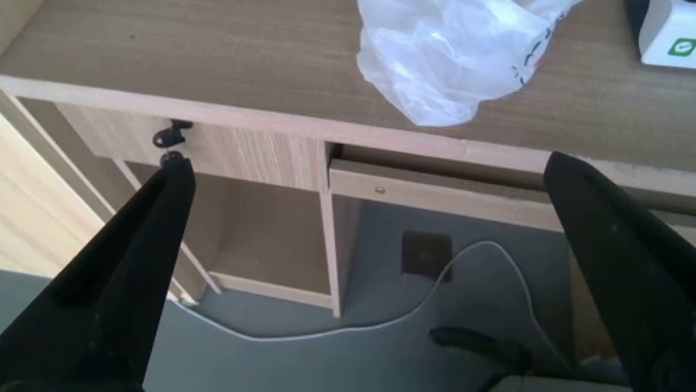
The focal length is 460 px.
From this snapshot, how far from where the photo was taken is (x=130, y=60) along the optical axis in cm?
40.8

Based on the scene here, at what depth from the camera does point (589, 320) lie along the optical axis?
91.0cm

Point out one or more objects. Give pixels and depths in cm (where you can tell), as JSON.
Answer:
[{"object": "bag", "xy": [465, 28], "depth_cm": 30.5}, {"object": "loose floor cable", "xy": [338, 331]}]

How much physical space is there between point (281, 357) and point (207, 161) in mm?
587

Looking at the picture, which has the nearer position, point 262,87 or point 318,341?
point 262,87

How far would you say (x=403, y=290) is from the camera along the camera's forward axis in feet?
3.308

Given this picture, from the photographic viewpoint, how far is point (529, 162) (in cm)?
37.7

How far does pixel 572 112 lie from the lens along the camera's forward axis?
0.387 m

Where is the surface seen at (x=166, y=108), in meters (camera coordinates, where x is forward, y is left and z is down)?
(0.395, 0.161, -0.077)

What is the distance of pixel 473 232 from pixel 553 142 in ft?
2.398

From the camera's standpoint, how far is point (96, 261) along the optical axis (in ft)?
0.285

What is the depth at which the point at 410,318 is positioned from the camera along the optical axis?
981 millimetres

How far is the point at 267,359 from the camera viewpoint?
0.943 metres

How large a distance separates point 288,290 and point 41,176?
0.508 meters

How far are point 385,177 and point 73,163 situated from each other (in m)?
0.376

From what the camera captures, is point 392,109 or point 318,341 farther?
point 318,341

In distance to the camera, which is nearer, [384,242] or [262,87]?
[262,87]

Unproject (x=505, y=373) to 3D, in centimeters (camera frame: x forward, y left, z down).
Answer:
(93.0, -31.3, 35.4)
